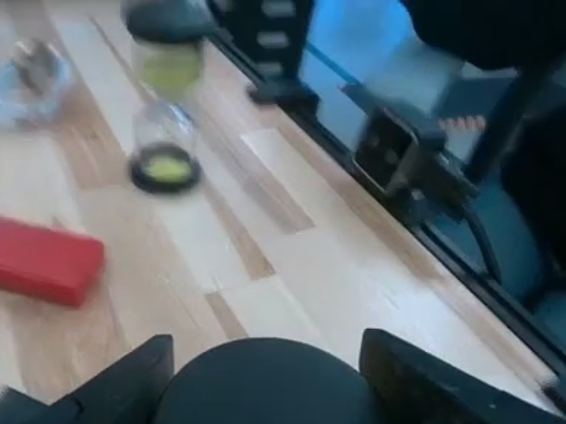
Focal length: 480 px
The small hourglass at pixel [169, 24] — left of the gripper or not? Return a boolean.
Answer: true
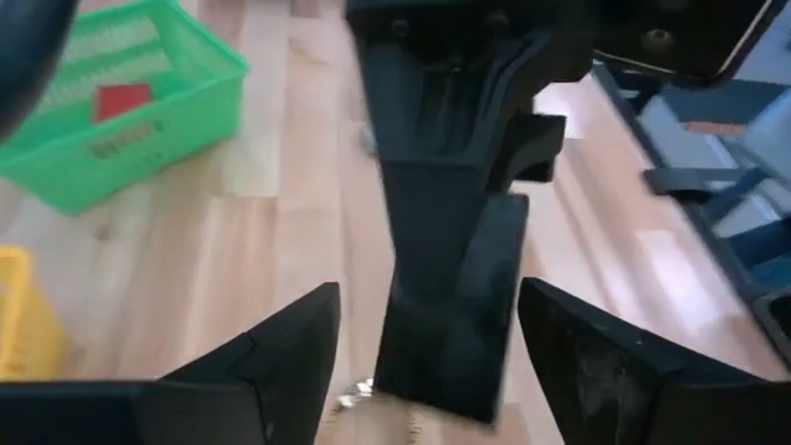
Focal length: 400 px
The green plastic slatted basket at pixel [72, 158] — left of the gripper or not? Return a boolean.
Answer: true
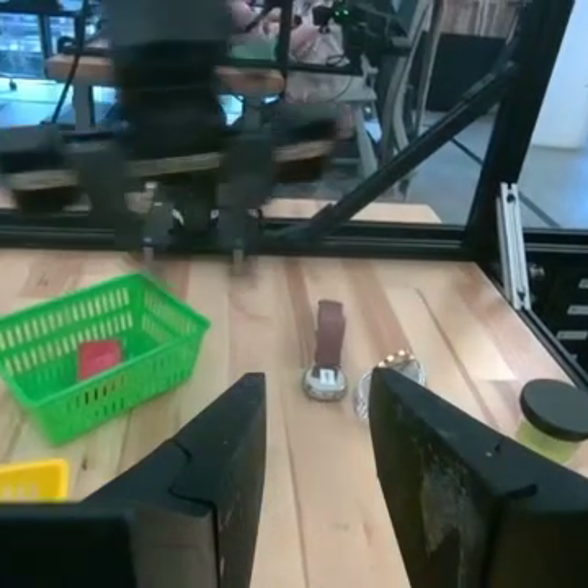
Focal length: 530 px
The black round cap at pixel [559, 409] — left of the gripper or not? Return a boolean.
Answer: false
